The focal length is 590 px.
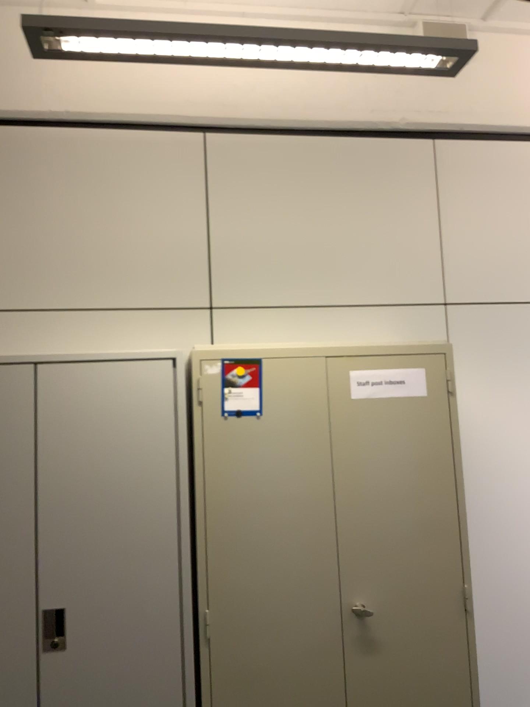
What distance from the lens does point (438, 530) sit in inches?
85.8

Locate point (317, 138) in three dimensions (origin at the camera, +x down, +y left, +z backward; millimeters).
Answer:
(-992, -256, -2832)

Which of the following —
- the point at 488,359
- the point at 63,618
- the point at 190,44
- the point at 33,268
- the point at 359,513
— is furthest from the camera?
the point at 488,359

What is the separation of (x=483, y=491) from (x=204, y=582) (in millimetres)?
1441

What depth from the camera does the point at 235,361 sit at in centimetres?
215

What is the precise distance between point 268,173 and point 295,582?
178 centimetres

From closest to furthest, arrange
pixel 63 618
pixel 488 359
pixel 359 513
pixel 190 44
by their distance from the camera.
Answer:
pixel 190 44, pixel 63 618, pixel 359 513, pixel 488 359

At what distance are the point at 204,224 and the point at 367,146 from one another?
89cm

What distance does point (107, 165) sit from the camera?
2.66 metres

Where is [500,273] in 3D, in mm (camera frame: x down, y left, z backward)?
(-356, -1160, -2916)

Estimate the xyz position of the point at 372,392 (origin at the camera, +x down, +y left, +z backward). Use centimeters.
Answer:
(17, -41, -221)

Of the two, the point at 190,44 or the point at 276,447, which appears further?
the point at 276,447

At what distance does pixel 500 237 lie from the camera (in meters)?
2.94

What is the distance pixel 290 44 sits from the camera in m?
1.68

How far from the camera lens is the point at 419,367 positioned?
2248mm

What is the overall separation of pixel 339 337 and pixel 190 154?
1.08m

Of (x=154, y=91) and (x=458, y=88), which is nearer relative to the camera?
(x=154, y=91)

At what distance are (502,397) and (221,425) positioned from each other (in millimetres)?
1473

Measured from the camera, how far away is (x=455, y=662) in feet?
6.98

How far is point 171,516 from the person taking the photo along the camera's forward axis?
2014 millimetres

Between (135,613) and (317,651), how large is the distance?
0.65 m

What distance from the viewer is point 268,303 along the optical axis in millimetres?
2709

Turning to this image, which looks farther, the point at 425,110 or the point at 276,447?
the point at 425,110
